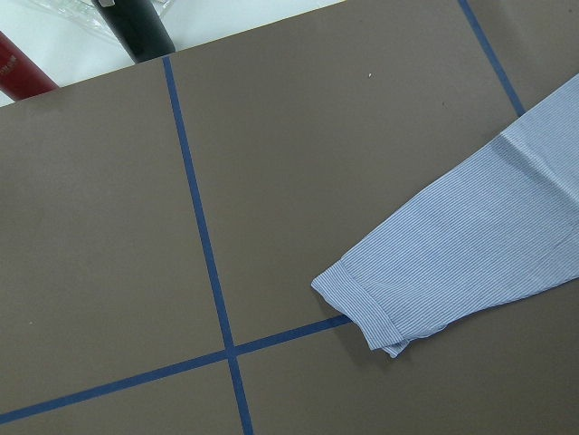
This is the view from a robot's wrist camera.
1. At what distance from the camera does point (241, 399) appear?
Approximately 43.8 centimetres.
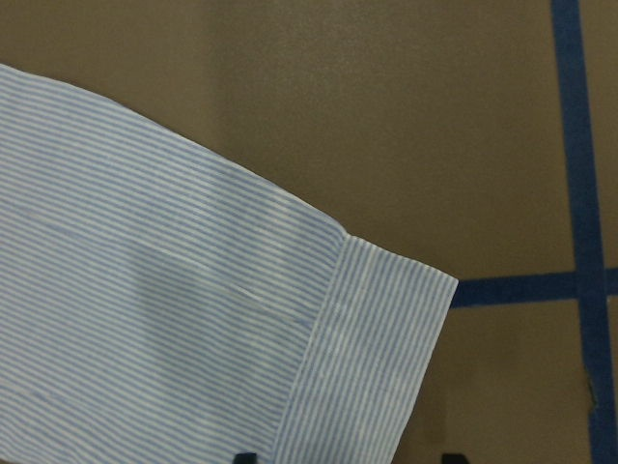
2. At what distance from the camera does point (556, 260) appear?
Approximately 16.1 centimetres.
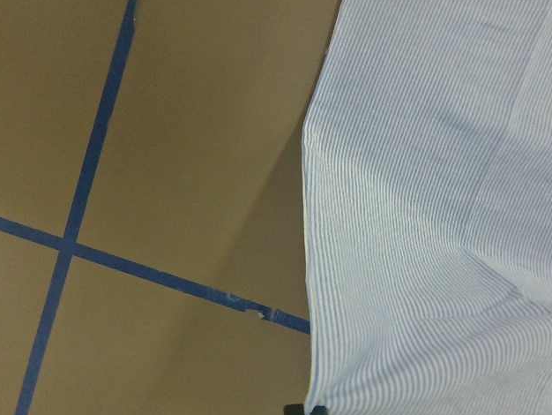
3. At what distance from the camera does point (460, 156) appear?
Approximately 28.2 centimetres.
